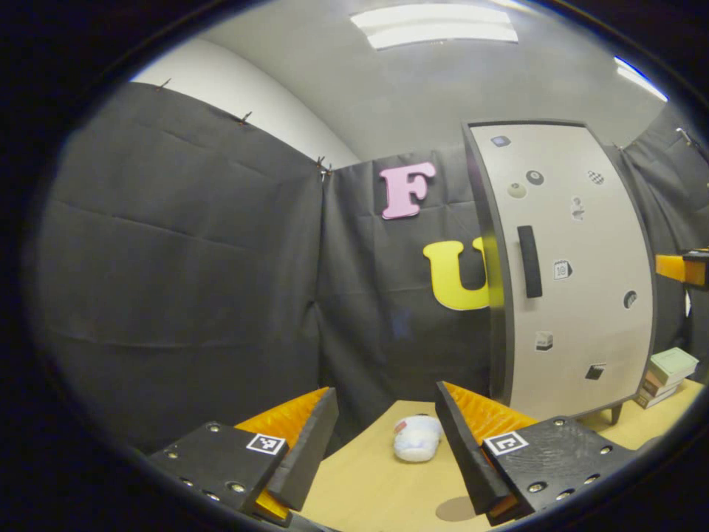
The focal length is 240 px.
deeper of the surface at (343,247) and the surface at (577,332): the surface at (343,247)
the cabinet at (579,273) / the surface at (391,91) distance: 248.2 cm
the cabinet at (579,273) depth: 31.0 cm
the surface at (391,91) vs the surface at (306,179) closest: the surface at (306,179)
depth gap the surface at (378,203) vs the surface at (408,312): 22.0 cm
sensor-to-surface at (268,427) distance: 8.6 cm
